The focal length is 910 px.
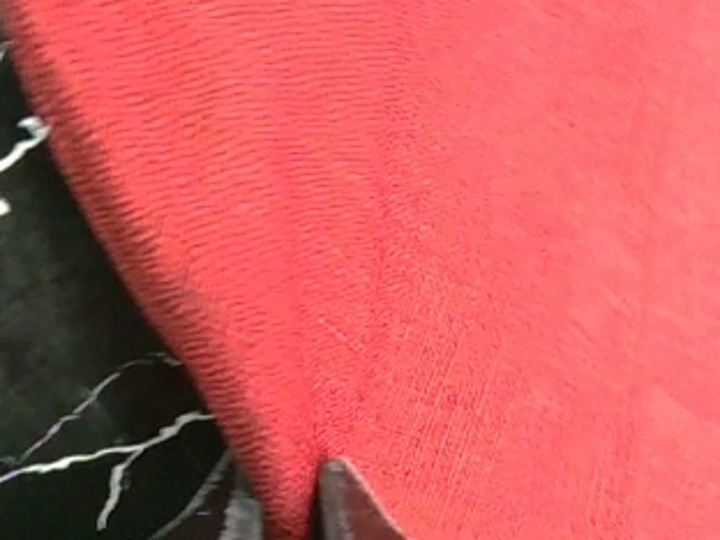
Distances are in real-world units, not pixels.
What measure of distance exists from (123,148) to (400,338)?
6.5 centimetres

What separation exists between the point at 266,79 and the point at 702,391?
145mm

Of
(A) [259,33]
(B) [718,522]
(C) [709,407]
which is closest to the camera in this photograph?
(A) [259,33]

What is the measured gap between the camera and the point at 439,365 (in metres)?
0.17

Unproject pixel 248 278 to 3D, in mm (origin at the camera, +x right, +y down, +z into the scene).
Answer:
(-17, 1, 135)

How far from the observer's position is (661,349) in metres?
0.22

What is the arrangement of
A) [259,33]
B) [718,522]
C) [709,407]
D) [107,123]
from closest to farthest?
[107,123] < [259,33] < [718,522] < [709,407]

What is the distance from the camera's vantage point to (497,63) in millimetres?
201

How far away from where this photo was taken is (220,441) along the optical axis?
5.84 inches

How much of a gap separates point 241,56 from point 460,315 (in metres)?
0.07

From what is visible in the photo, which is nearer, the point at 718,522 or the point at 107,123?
the point at 107,123

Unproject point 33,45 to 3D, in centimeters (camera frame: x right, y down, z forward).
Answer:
(-4.1, -2.8, 11.3)

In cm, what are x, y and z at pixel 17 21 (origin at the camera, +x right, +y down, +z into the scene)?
(-4.2, -3.0, 11.2)

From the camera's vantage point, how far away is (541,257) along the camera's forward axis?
0.653 ft

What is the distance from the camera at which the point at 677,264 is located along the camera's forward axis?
23.5 cm

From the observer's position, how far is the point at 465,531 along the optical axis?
16.6 centimetres

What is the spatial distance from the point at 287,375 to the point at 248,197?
2.8 centimetres

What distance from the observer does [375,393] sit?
159 mm

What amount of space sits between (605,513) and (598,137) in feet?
0.29

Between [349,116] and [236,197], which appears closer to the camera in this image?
[236,197]

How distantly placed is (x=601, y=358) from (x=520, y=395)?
30 millimetres

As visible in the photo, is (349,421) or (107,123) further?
(349,421)

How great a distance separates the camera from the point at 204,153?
0.436ft
